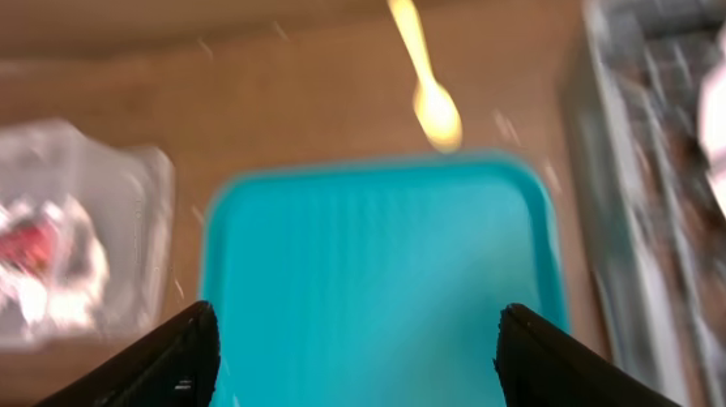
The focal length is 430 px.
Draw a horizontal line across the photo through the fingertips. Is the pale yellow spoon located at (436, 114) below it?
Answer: No.
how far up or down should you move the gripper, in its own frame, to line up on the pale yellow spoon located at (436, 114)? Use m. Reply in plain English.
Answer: The up/down move of the end effector in its own frame that lines it up with the pale yellow spoon located at (436, 114) is 0.040 meters down.
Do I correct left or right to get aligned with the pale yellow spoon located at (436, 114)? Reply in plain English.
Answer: Compared with the jaws, the pale yellow spoon located at (436, 114) is off to the right.
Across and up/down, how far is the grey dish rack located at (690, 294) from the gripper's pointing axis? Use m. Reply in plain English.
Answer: The in-plane displacement from the gripper axis to the grey dish rack located at (690, 294) amounts to 0.214 meters right and 0.114 meters down.
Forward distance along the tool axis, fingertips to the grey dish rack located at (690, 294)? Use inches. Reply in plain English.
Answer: The forward distance from the fingertips along the gripper's pointing direction to the grey dish rack located at (690, 294) is 5.6 inches.
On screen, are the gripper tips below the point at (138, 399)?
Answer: No.
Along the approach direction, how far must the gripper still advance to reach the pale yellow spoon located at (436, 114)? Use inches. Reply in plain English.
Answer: The forward offset of the pale yellow spoon located at (436, 114) from the gripper's fingertips along the gripper's axis is 11.5 inches.
